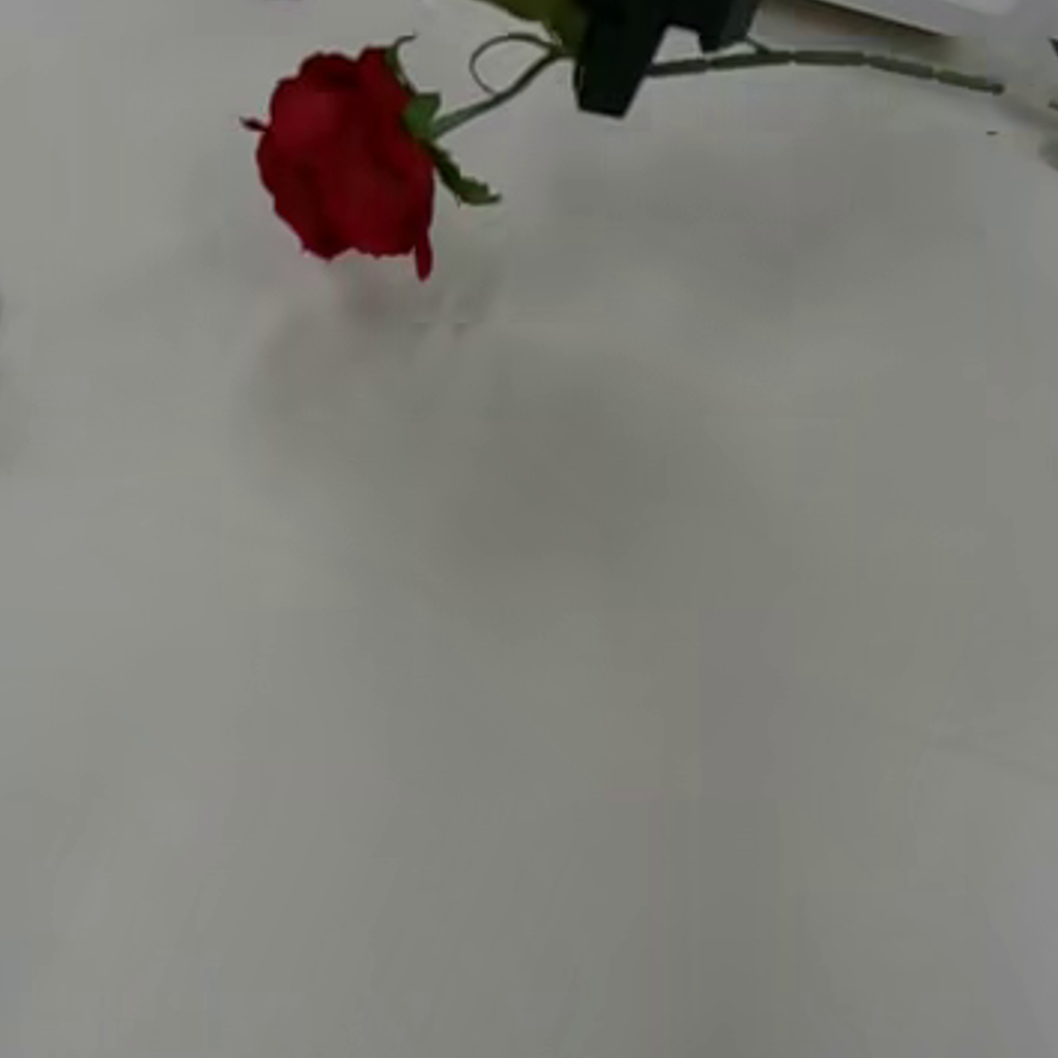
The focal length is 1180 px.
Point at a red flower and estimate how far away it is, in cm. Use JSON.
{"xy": [339, 153], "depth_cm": 42.5}
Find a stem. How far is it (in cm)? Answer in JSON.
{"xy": [533, 76], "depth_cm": 61.4}
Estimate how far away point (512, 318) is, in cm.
52.4
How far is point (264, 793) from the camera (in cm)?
38.1
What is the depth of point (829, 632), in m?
0.47
